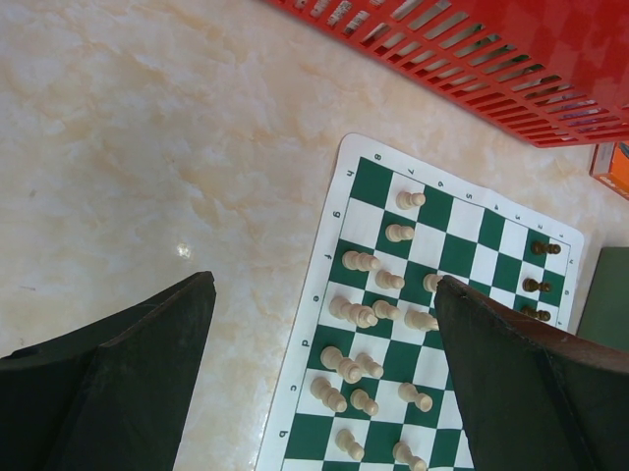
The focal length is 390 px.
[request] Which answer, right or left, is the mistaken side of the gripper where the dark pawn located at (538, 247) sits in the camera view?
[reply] left
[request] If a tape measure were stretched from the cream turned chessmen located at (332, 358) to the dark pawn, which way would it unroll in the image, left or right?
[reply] right
